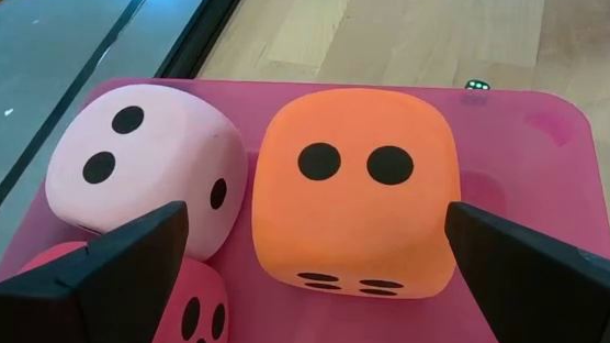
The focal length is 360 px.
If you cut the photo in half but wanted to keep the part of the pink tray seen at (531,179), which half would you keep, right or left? right
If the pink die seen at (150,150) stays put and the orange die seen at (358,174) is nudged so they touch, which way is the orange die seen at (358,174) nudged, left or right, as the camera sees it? left
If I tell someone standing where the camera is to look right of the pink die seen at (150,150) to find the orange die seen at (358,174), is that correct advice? yes
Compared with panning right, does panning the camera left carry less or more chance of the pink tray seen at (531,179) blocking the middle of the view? less
